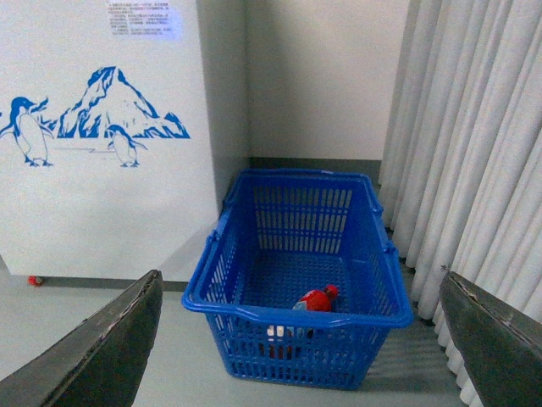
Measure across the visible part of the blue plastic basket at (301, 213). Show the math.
True size ≈ 34.3 cm
Edge pixels: (196, 268), (404, 286)
Apparent size = √((404 − 196)² + (286 − 268)²) = 209 px
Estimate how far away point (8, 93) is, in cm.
56.7
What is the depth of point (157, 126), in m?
0.595
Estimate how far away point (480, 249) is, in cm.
56.2
